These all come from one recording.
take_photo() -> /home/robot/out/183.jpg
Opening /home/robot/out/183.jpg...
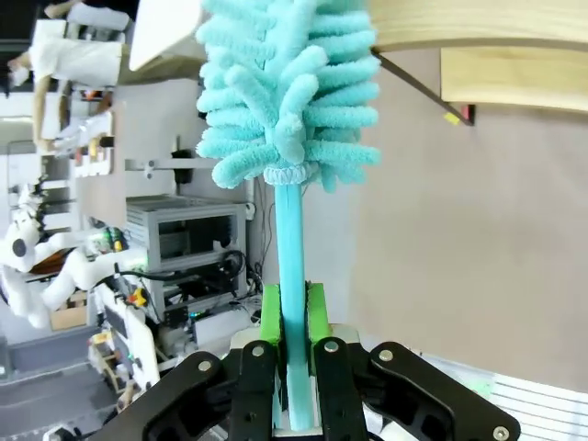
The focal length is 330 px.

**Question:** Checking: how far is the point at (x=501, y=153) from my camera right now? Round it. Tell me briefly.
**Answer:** It's roughly 17in from the lens.

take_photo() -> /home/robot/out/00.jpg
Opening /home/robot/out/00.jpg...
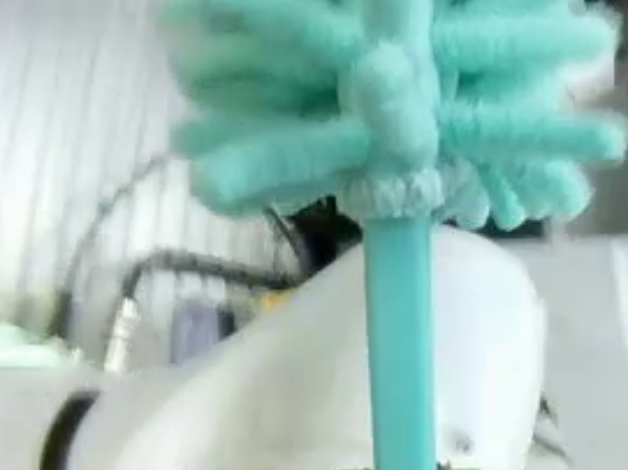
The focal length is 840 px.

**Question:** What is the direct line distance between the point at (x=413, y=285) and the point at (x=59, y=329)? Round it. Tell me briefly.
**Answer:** I get 19in.

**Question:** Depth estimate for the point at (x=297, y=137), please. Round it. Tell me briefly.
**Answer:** Looks like 4in.

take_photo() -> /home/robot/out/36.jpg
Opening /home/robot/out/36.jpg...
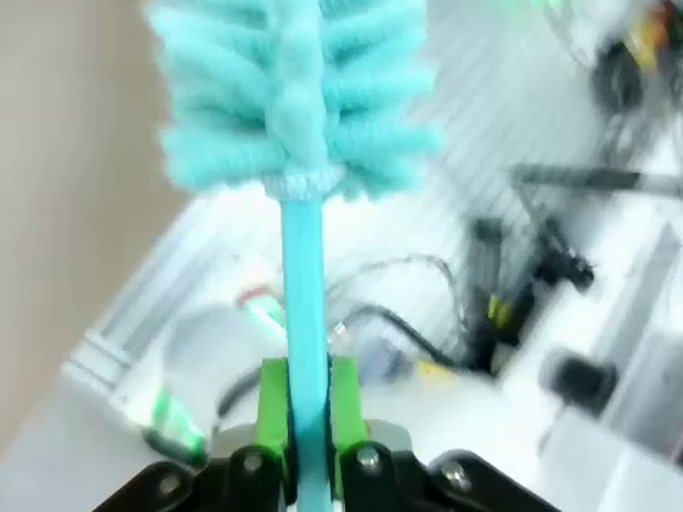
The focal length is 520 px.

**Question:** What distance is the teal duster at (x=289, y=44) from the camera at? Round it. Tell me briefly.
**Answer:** Its depth is about 4in.

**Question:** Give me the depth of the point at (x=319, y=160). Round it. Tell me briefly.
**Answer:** Close to 4in.

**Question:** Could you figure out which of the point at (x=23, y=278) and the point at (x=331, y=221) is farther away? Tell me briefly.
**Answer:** The point at (x=331, y=221), by depth.

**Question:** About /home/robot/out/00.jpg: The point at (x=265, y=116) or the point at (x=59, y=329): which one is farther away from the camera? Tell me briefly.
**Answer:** The point at (x=59, y=329).

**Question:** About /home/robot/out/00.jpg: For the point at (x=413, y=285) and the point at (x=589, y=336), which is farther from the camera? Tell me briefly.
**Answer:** The point at (x=589, y=336) sits farther back.

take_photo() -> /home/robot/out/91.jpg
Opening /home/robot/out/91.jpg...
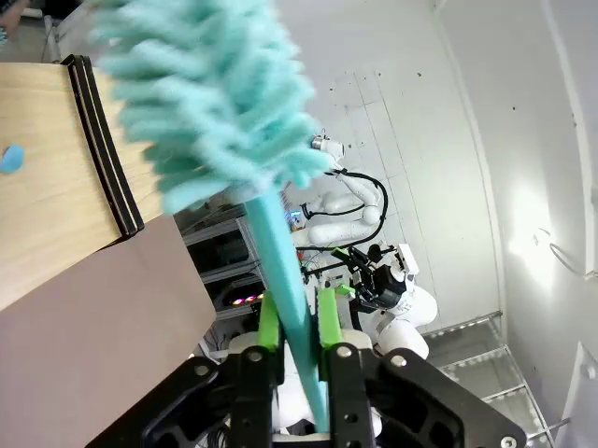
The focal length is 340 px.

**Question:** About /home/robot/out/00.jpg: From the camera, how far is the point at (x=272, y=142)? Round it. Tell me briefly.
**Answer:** Estimated at 4in.

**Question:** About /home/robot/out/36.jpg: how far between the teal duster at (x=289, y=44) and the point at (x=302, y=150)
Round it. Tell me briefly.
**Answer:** Around 1in.

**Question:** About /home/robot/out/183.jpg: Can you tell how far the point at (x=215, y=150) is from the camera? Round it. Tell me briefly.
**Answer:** That's 4in.

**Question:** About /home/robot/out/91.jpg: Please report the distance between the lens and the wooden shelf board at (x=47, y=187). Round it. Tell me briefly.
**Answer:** It's roughly 9in from the lens.

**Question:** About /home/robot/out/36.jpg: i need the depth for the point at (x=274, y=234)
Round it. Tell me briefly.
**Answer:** It's roughly 24in from the lens.

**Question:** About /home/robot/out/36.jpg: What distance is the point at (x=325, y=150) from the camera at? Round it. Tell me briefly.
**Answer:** Approximately 4in.

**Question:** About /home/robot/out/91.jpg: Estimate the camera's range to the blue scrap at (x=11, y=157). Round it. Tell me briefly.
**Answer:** Around 8in.

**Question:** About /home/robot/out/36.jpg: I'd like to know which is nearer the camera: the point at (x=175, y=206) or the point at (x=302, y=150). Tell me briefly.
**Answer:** the point at (x=302, y=150)

